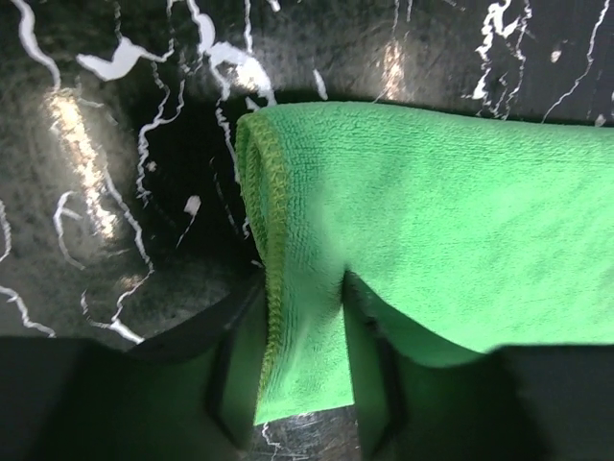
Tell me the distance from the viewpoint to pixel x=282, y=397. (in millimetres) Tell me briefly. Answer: Depth: 151 millimetres.
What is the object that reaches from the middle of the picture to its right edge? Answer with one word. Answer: Cloth
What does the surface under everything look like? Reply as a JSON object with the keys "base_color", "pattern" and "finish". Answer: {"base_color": "black", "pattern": "white marble-like veins", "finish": "glossy"}
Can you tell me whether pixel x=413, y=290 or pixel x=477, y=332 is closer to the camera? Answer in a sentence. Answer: That would be pixel x=413, y=290.
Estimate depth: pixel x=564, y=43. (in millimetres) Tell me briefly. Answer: Roughly 150 millimetres from the viewpoint.
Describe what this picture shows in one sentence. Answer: A close-up from a gripper's camera shows two dark, blurry fingers over a folded green cloth lying on a shiny black surface with white marbling.
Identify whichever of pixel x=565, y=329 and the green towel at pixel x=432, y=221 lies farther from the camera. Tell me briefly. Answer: Farther: pixel x=565, y=329
